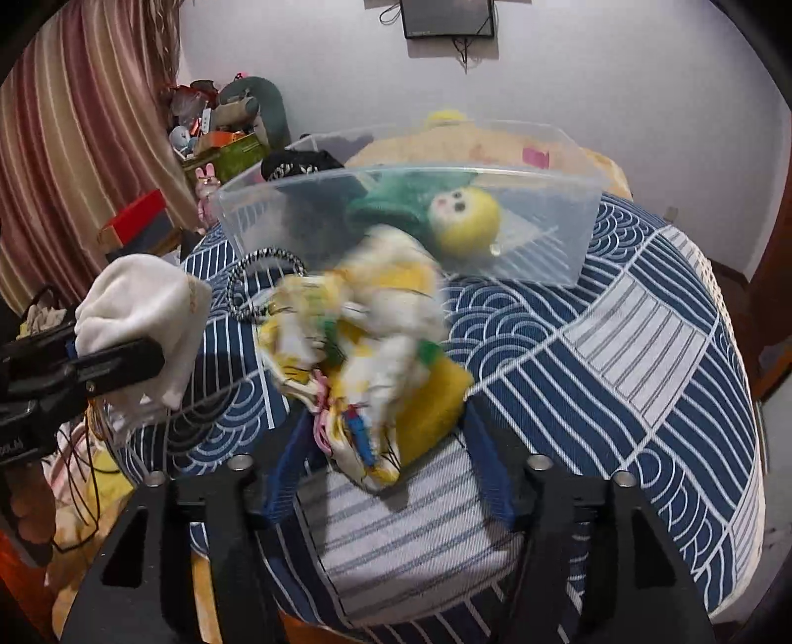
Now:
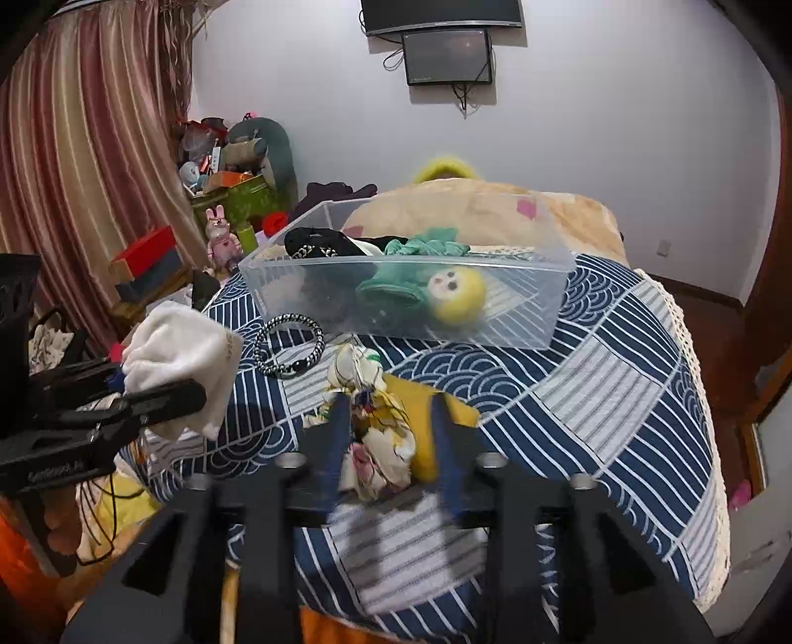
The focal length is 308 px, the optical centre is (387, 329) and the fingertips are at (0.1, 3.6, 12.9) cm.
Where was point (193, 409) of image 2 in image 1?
[149, 374]
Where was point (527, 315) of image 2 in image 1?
[548, 248]
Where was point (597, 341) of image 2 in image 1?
[631, 280]
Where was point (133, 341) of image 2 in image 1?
[88, 297]
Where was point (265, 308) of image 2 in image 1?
[242, 248]
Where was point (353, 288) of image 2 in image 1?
[341, 212]
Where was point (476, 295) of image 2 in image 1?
[489, 218]
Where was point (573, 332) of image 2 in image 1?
[604, 268]
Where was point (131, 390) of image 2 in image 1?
[81, 353]
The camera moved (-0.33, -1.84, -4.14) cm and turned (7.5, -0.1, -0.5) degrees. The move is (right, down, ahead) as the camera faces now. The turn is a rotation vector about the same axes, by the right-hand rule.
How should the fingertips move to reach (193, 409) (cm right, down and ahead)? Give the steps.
Same point in image 1: (149, 374)
Lens distortion: too large to triangulate
Depth by eye ≈ 13.5 cm
Right of the camera ≈ -10.2 cm
Down from the camera ≈ 4.2 cm
Offset = (right, down, depth) - fingertips = (-10.2, 4.2, 13.5) - (0.1, 3.6, 12.9) = (-10.3, 0.6, 0.6) cm
Would closing now pinch that exact spot? no
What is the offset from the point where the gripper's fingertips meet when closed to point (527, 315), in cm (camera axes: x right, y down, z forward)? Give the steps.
Same point in image 1: (548, 248)
Lens distortion: too large to triangulate
Depth by eye ≈ 19.1 cm
Right of the camera ≈ 9.4 cm
Down from the camera ≈ -0.9 cm
Offset = (right, down, depth) - fingertips = (9.4, -0.9, 19.1) - (0.1, 3.6, 12.9) = (9.3, -4.5, 6.2) cm
Would closing now pinch that exact spot? no
